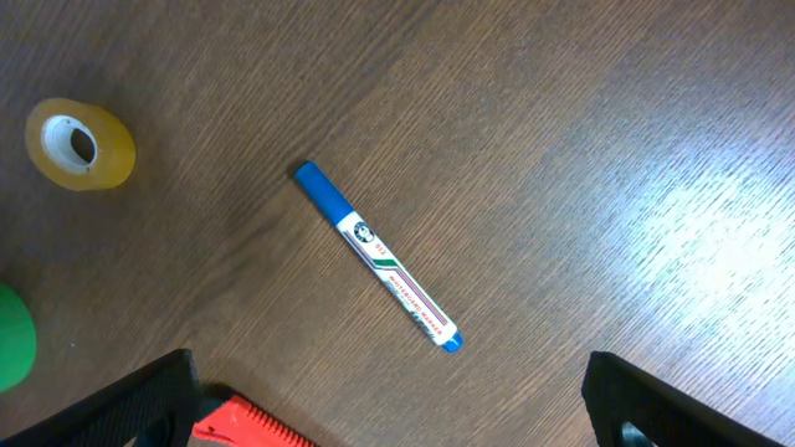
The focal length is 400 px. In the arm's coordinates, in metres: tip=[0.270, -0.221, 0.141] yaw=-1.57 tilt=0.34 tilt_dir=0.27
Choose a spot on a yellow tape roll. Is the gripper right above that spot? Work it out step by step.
Yellow tape roll: pixel (81, 147)
Where the gripper would land: (418, 254)
Error right in the picture: about -0.217 m
Error up in the picture: about 0.064 m
Picture right, in the arm's axes = (cos(yaw), sin(yaw)) = (cos(-1.57), sin(-1.57)) = (0.001, -1.000)
Picture up, in the arm's axes = (-sin(yaw), cos(yaw)) = (1.000, 0.001)
Move = error right * picture right + error up * picture up = -0.217 * (0.001, -1.000) + 0.064 * (1.000, 0.001) = (0.064, 0.217) m
New position = tip + move = (0.270, -0.221) + (0.064, 0.217) = (0.334, -0.004) m
Distance to move = sqrt(0.064^2 + 0.217^2) = 0.226 m
Lined up (within 0.02 m)? 0.226 >= 0.02, so no
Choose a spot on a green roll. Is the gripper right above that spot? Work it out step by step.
Green roll: pixel (18, 333)
Where the gripper would land: (418, 254)
Error right in the picture: about -0.267 m
Error up in the picture: about -0.060 m
Picture right, in the arm's axes = (cos(yaw), sin(yaw)) = (cos(-1.57), sin(-1.57)) = (0.001, -1.000)
Picture up, in the arm's axes = (-sin(yaw), cos(yaw)) = (1.000, 0.001)
Move = error right * picture right + error up * picture up = -0.267 * (0.001, -1.000) + (-0.060) * (1.000, 0.001) = (-0.060, 0.267) m
New position = tip + move = (0.270, -0.221) + (-0.060, 0.267) = (0.210, 0.046) m
Distance to move = sqrt((-0.060)^2 + 0.267^2) = 0.274 m
Lined up (within 0.02 m)? 0.274 >= 0.02, so no
